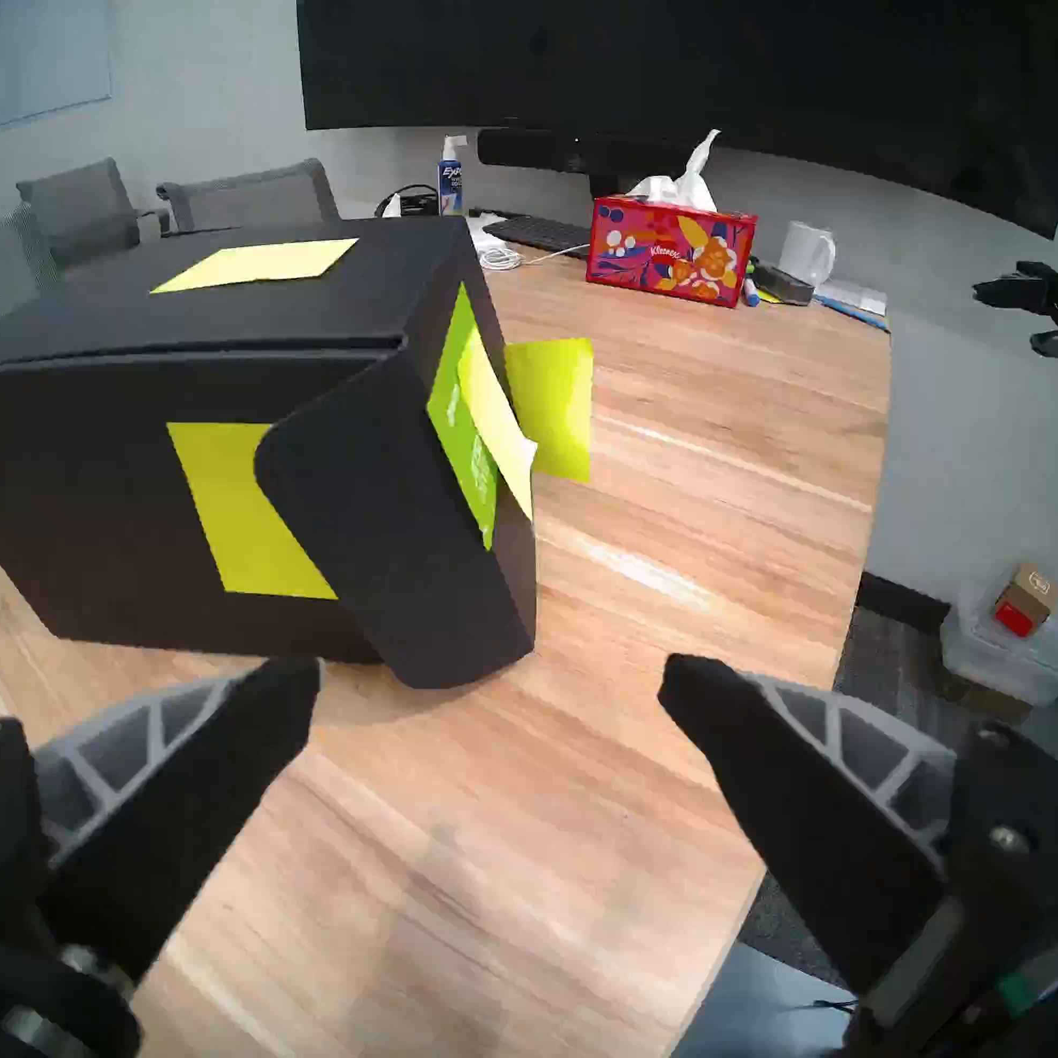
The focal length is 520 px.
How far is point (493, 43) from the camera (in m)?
0.902
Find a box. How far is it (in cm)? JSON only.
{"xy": [673, 251], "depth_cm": 69.8}
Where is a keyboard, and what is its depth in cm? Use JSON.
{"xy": [540, 233], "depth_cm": 98.5}
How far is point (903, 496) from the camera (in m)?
1.071
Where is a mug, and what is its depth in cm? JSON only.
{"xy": [810, 251], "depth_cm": 81.4}
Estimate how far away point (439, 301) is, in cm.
19.6
